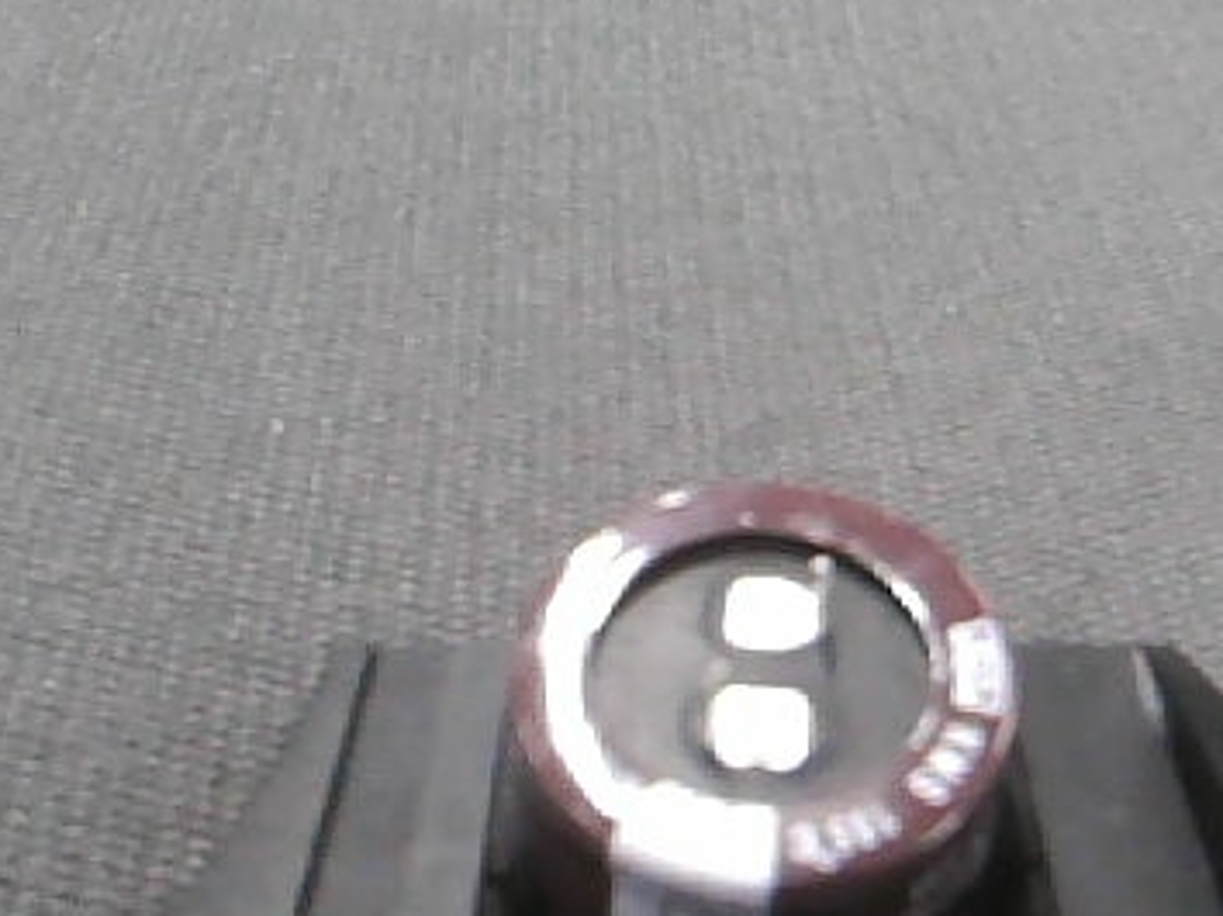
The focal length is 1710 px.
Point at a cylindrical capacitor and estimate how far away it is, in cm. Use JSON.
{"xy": [765, 682], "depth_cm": 9.0}
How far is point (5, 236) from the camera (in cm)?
18.2
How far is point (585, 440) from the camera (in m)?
0.16
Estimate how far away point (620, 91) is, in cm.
21.4
